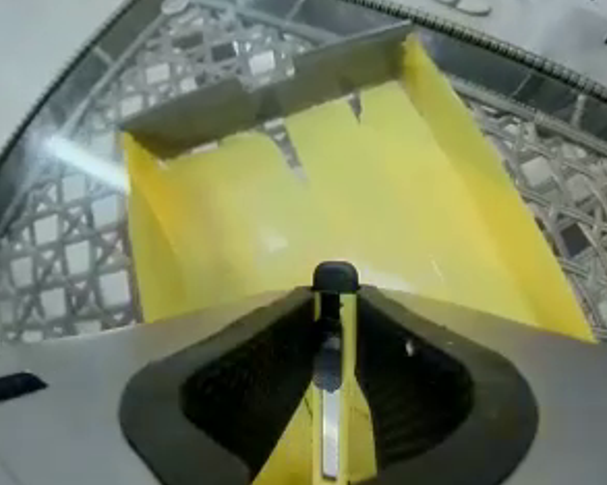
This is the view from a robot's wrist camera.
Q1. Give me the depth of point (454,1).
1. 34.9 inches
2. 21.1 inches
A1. 1

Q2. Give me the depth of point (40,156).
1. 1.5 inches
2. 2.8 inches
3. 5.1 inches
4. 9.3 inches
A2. 4

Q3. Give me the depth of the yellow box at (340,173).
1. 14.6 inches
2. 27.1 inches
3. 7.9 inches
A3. 3

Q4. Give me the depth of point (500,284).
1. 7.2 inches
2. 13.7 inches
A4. 1

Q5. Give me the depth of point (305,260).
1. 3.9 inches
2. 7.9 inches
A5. 2

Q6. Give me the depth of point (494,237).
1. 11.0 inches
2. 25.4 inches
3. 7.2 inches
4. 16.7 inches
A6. 3

